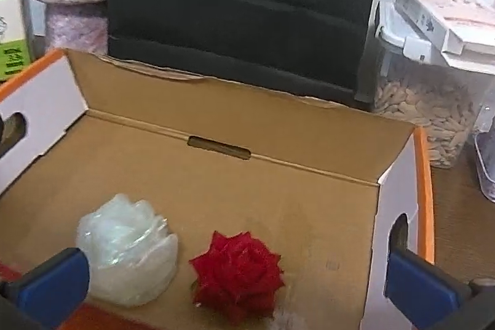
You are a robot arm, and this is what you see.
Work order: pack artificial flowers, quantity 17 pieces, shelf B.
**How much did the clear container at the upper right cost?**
Can't tell from the photo.

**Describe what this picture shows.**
A robot gripper's camera looks into an open cardboard box holding a red rose-shaped object and a shiny whitish one, with a clear container and other items behind it.

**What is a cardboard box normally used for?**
It is used for storing or carrying things.

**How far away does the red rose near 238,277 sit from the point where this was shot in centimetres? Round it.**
26cm

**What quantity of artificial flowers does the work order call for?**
17 pieces

